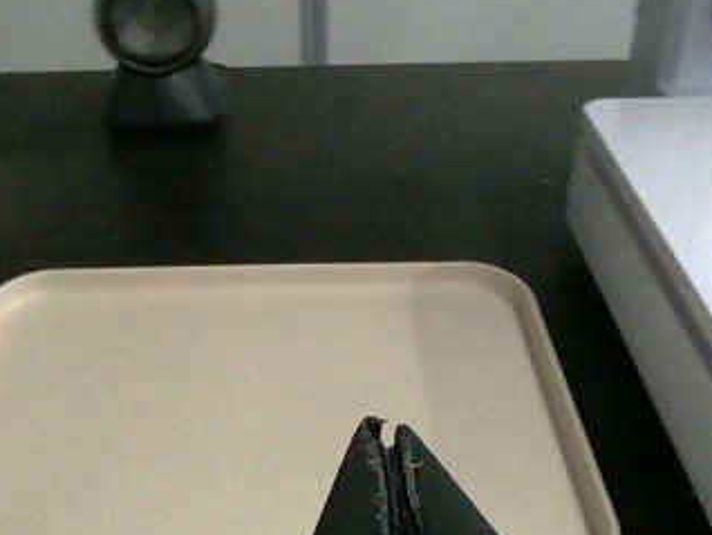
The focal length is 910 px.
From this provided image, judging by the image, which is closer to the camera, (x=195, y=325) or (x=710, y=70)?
(x=195, y=325)

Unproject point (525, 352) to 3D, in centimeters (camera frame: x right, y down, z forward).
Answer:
(8.6, 4.4, 47.1)

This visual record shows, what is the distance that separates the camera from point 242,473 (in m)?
0.41

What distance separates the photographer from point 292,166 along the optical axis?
0.65m

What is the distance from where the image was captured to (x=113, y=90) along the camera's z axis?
0.69 metres

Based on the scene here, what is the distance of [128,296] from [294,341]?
0.349 feet

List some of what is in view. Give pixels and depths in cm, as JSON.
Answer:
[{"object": "beige tray", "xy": [57, 421], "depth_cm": 42.9}, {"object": "round scanner", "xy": [153, 21], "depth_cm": 65.8}]

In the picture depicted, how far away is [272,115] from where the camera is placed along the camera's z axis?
2.345 feet

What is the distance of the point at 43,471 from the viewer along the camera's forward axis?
0.40 m

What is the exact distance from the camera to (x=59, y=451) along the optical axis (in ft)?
1.35

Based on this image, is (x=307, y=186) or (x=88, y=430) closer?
(x=88, y=430)

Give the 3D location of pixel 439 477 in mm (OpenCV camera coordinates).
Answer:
(8, 20, 89)

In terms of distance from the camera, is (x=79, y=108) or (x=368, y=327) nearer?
(x=368, y=327)

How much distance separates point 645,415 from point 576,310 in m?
0.08

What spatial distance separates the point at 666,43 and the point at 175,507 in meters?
0.44

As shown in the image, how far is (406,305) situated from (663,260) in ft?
0.49

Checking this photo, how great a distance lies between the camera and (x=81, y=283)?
0.52 metres

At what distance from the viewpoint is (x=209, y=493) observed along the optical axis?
0.40m
